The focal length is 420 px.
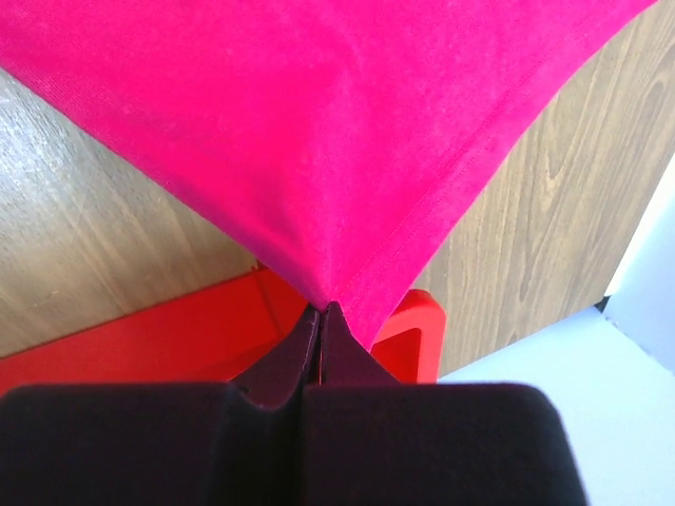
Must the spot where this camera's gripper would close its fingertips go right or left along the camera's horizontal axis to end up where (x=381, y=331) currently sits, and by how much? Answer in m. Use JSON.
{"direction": "right", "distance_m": 0.023}

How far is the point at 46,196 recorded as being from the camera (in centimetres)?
16.5

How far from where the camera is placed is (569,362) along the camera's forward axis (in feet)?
1.525

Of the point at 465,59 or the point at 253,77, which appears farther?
the point at 465,59

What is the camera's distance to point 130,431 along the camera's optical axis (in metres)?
0.032

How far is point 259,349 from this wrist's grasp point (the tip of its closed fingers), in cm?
4.4

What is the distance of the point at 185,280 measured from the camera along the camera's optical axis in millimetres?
217

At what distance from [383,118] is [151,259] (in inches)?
5.18

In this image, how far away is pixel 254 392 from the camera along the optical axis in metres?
0.073

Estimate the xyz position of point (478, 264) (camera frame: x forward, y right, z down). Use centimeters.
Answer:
(31.9, 10.6, 0.7)

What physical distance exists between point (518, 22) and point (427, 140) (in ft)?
0.230

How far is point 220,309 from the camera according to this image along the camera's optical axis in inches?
8.04

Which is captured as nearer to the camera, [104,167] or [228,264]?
[104,167]

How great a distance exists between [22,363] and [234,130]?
14.9cm

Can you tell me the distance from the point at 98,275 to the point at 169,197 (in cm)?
5.3

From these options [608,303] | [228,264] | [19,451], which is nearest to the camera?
[19,451]

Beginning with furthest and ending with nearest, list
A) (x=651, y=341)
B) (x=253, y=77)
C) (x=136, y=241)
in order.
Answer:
(x=651, y=341), (x=136, y=241), (x=253, y=77)

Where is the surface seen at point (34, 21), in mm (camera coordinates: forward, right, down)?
(129, -97, -74)

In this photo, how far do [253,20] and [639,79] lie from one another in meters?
0.256

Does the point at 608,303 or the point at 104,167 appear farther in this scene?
the point at 608,303

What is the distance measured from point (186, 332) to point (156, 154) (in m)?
0.081

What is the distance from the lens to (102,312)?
0.208 metres

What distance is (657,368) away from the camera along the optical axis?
44.7 cm

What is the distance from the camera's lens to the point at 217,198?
7.14 inches

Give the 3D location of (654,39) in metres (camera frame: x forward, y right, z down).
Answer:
(0.250, 0.191, -0.132)

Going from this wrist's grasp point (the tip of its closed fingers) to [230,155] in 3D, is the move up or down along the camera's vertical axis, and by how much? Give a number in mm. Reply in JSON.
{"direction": "up", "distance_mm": 62}

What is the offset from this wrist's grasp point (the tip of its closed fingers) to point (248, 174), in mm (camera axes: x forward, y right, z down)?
(33, -34, -55)
